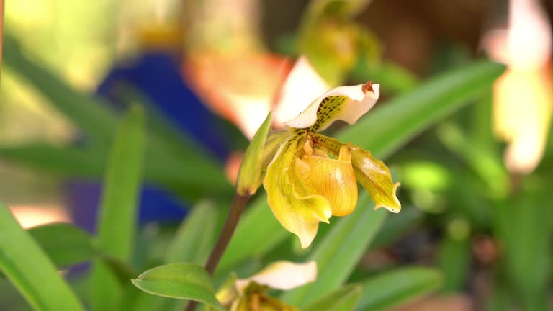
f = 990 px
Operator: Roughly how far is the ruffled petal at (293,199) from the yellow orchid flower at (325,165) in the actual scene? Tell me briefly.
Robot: About 23 mm, straight-line.
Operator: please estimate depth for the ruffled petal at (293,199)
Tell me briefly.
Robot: About 490 mm from the camera.
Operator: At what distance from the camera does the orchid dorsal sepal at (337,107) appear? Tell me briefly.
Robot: Maybe 503 mm.
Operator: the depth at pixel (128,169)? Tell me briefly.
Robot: Approximately 745 mm.
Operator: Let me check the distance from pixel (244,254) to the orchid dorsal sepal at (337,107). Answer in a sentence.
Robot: It comes to 265 mm.
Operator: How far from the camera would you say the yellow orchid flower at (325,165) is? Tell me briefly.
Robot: Approximately 485 mm.
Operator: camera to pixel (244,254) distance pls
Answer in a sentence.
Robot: Its depth is about 743 mm.
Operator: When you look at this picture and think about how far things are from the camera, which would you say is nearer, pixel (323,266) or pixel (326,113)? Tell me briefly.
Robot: Pixel (326,113), by the look of it.
